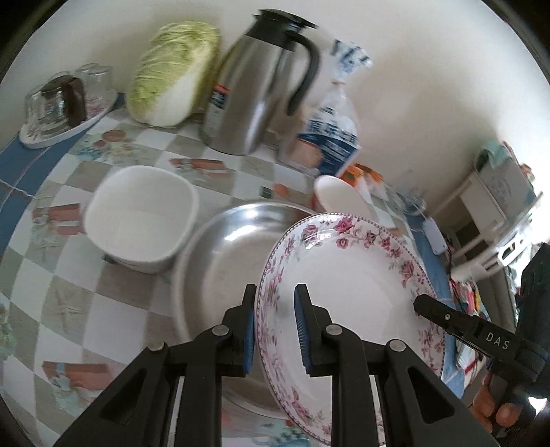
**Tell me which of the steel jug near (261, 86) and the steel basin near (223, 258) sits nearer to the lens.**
the steel basin

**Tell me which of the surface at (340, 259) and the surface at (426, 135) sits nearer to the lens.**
the surface at (340, 259)

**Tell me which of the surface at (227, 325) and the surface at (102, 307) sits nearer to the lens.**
the surface at (227, 325)

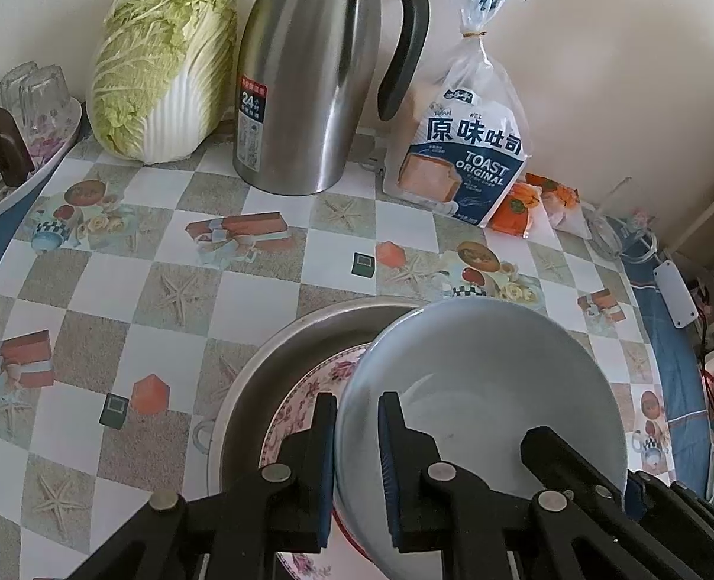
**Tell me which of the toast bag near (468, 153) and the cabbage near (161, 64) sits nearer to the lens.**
the cabbage

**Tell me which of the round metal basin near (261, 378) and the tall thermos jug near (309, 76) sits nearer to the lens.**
the round metal basin

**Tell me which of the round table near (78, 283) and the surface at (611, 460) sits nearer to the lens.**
the surface at (611, 460)

